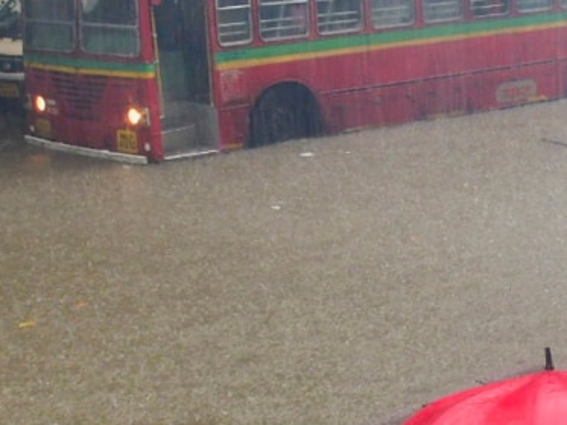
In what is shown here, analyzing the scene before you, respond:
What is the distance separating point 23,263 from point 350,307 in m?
3.17

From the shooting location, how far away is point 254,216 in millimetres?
13854

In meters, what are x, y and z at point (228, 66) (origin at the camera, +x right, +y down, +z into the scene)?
(-0.61, -1.65, 16.60)

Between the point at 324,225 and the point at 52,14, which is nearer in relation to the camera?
the point at 324,225

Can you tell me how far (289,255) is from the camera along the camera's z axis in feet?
40.5

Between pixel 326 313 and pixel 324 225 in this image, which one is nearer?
pixel 326 313

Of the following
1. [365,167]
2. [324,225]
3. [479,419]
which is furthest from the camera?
[365,167]

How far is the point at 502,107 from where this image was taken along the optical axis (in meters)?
19.5

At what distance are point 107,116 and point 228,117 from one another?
1335 millimetres

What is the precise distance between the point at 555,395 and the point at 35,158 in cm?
1433

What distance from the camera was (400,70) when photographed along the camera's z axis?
59.6ft

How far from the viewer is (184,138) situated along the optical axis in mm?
16905

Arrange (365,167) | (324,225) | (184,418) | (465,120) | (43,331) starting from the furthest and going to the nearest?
(465,120) > (365,167) > (324,225) > (43,331) > (184,418)

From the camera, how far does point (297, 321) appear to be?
1047 centimetres

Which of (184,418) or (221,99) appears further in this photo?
(221,99)

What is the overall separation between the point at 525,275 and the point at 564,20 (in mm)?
9280

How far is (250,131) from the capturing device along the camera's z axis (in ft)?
55.8

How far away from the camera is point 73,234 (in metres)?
13.5

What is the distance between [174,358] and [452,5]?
32.2 ft

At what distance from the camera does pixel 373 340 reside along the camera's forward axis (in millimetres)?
9899

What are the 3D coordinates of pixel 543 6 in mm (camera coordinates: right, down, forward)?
(3504, -2793, 19521)

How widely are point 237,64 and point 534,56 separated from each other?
16.0 feet

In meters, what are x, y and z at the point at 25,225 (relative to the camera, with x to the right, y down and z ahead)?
(-2.32, 0.10, 13.96)
